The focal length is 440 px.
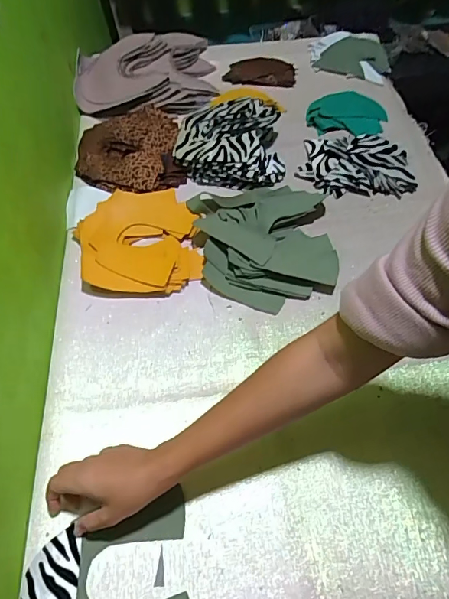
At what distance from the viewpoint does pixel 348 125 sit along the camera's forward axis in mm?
778

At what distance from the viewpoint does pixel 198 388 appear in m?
0.551

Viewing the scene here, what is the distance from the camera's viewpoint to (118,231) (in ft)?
2.179

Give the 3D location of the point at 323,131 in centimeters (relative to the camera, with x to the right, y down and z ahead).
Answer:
(17.8, -29.9, 78.3)

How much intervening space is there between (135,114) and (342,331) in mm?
588

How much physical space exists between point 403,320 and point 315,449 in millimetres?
239

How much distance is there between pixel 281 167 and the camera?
2.335 ft

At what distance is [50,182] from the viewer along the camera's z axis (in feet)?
2.214

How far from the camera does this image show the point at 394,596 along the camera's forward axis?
0.428 meters

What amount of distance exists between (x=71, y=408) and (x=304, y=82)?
0.720 meters

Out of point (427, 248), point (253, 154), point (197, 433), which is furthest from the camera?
point (253, 154)

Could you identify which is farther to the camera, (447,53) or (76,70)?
(447,53)

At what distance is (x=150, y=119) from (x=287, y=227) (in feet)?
1.065

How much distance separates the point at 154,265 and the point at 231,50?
1.801 ft

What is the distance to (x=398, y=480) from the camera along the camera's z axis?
48.3 centimetres

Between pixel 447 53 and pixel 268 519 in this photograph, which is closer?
pixel 268 519

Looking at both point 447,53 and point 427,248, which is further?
point 447,53

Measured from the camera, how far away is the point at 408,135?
29.75 inches

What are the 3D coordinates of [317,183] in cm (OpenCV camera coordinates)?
(14.9, -18.7, 70.8)

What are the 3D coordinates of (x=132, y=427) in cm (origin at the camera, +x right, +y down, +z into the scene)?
(-10.8, 15.0, 52.7)

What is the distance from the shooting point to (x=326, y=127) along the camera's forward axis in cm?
78.4

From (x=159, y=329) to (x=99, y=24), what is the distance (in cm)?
92.5

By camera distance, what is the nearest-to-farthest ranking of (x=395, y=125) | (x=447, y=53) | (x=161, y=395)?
1. (x=161, y=395)
2. (x=395, y=125)
3. (x=447, y=53)
